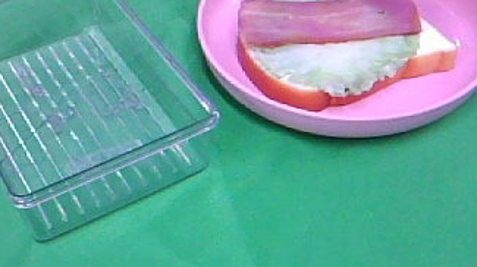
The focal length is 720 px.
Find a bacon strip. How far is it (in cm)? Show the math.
Position in the image: (269, 22)
Endpoints: (238, 24), (416, 14)
Apparent size = sqrt((416 - 238)**2 + (24 - 14)**2) = 178 px
Physical size ~ 12.6 cm
Distance = focal length * physical size / apparent size = 720 * 12.6 / 178 = 51.0 cm
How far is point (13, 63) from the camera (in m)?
0.544
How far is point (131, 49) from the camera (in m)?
0.522
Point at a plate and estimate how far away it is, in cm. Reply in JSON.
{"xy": [452, 3], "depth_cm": 54.4}
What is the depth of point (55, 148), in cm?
48.5
